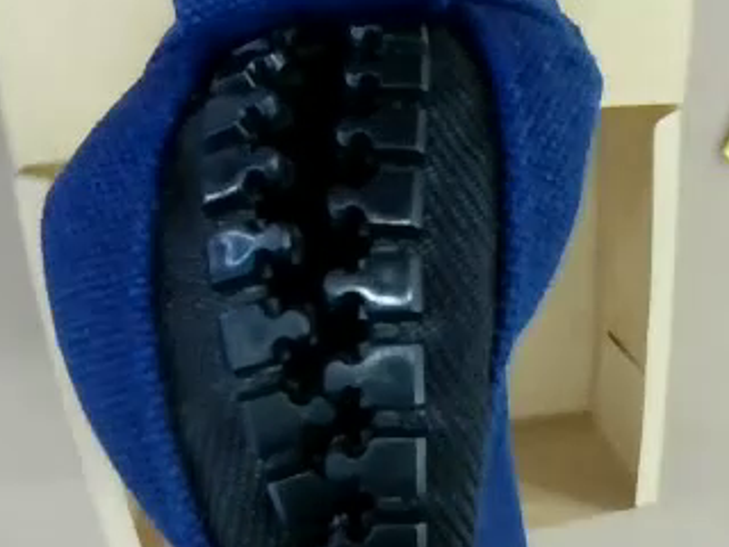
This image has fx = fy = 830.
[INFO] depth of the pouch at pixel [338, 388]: 72 mm
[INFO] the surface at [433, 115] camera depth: 76 mm
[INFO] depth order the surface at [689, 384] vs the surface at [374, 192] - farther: the surface at [689, 384]
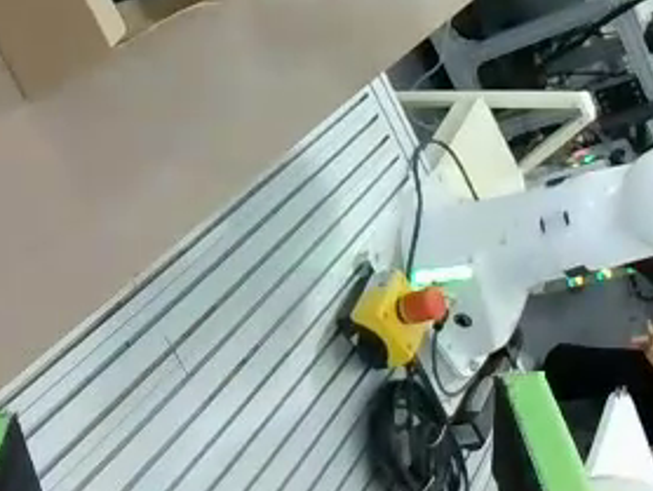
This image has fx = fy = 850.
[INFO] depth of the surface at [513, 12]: 2712 mm
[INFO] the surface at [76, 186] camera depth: 507 mm
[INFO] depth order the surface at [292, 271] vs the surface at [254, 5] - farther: the surface at [292, 271]
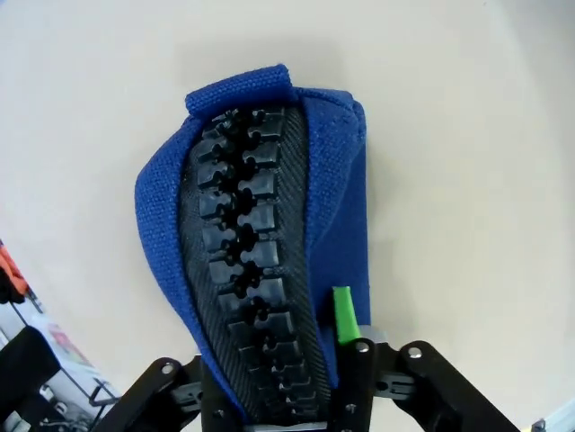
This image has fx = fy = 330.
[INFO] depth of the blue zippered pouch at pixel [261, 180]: 70 mm
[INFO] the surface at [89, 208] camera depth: 168 mm
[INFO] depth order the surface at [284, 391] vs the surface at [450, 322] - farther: the surface at [450, 322]
